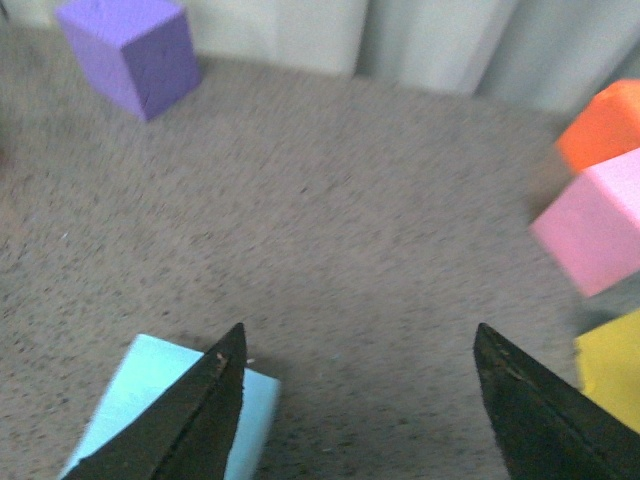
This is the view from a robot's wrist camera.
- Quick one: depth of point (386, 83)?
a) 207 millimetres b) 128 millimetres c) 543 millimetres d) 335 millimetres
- d
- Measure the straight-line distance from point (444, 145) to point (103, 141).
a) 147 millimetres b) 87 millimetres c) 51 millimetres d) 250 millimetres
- d
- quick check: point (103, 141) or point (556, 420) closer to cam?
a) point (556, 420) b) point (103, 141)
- a
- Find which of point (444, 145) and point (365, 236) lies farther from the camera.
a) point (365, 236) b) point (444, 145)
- b
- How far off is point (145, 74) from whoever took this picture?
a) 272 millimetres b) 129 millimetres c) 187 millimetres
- a
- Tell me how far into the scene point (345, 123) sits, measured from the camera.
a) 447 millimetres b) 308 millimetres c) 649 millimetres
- b
